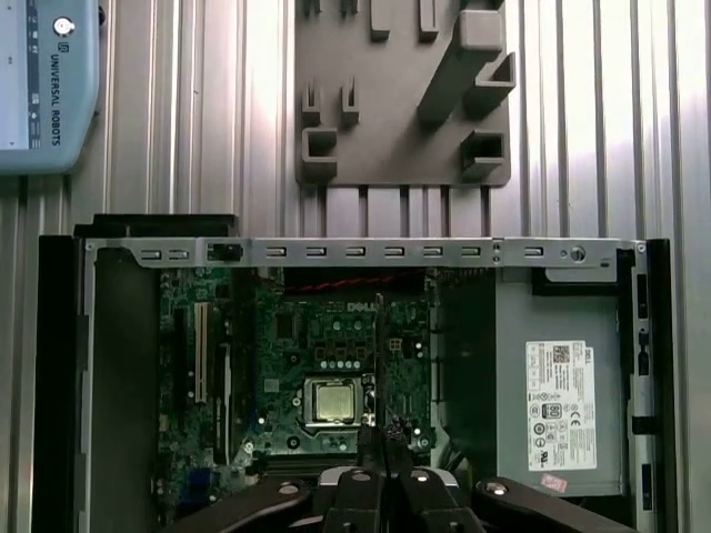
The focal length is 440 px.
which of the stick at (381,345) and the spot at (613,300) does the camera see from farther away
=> That's the stick at (381,345).
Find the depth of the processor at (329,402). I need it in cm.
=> Somewhere near 39.3 centimetres.
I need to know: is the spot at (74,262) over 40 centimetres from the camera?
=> nope
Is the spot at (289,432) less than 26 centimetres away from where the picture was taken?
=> nope
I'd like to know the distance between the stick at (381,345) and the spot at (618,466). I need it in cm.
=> 19.8 centimetres
